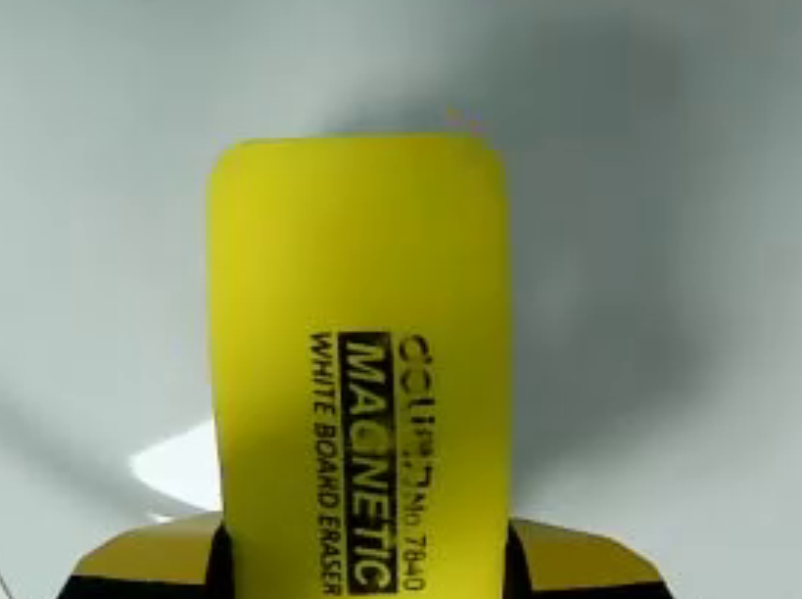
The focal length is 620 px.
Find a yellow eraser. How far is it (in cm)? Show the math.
Location: (356, 245)
Edges: (218, 435), (509, 429)
Size in the image = sqrt((509 - 218)**2 + (435 - 429)**2) = 291 px
Actual size ~ 4.3 cm
Depth = focal length * actual size / size in the image = 620 * 4.3 / 291 = 9.2 cm
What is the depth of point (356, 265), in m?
0.090
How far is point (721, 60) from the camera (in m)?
0.152
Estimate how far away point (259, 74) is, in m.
0.157
